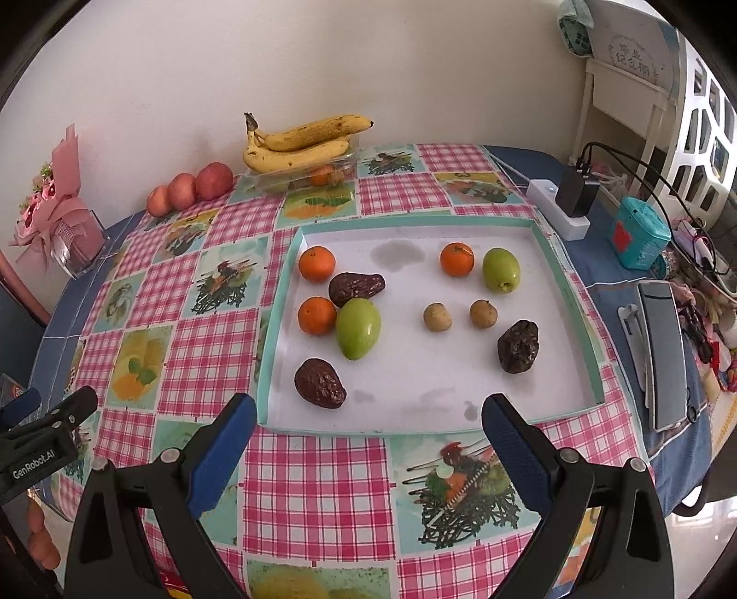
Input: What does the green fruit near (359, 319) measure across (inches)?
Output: 1.5 in wide.
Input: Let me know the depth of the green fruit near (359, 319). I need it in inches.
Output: Maybe 9.2 in.
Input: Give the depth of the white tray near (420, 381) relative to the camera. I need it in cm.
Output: About 23.3 cm.
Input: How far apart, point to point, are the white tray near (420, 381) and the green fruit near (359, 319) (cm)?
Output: approx 7.4 cm
